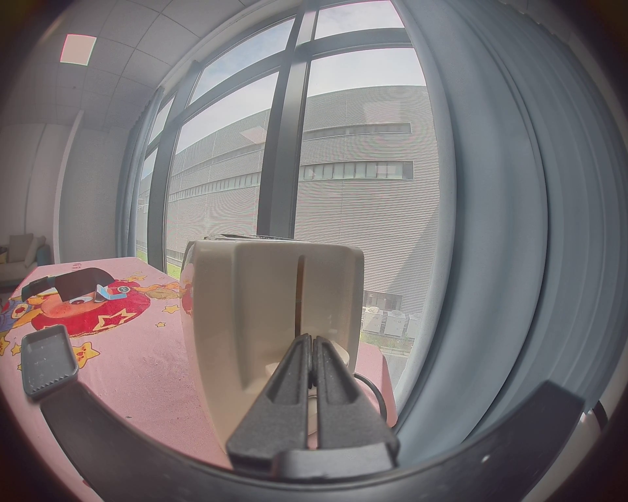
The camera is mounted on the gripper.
(1) What is the true 3D distance from the spot at (230, 312) to the spot at (348, 143)? Give it in centimetres.
Solution: It comes to 66.5 cm.
(2) From the camera, how far is the spot at (230, 312)? Give it in centimetres.
Solution: It's about 6.6 cm away.
(3) For the log: distance between the spot at (446, 314) and the spot at (285, 206)? Give it in centimetres.
Solution: ~61.7 cm
(4) closest to cam between the spot at (253, 338) and the spot at (454, 212)?
Solution: It's the spot at (253, 338).
(5) Distance of the spot at (285, 206) from the lens? Give it in centimetres.
Solution: Around 64.7 cm.
(6) how far the spot at (253, 338) from the spot at (454, 212)
Give it in centimetres.
Solution: 40.8 cm or so.
